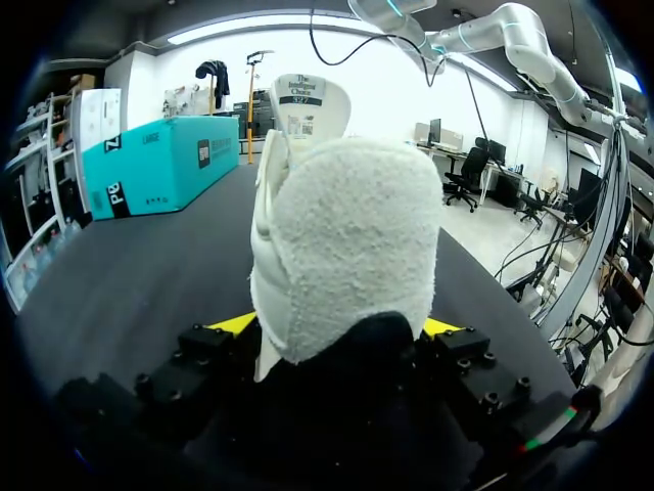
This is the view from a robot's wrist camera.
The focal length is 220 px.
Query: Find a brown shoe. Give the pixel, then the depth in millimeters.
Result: no brown shoe visible
